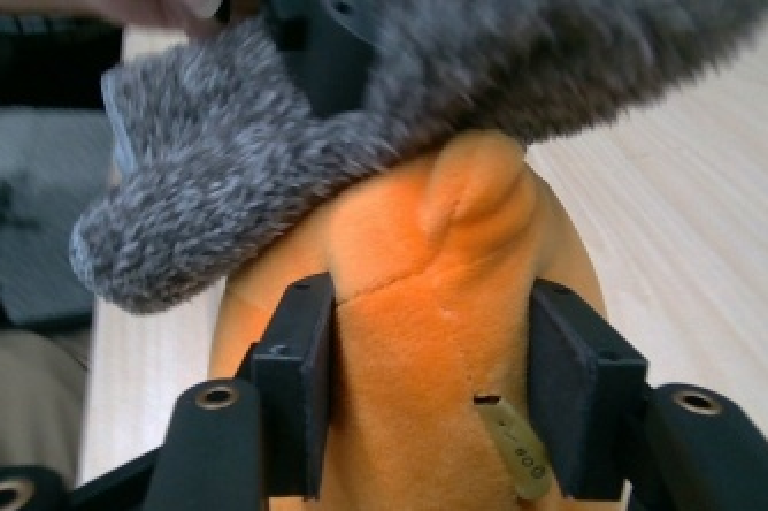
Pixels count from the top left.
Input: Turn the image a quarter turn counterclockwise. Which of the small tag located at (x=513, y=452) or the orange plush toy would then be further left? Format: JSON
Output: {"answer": "the orange plush toy"}
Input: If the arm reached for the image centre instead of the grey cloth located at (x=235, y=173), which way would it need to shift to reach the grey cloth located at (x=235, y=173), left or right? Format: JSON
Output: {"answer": "left"}
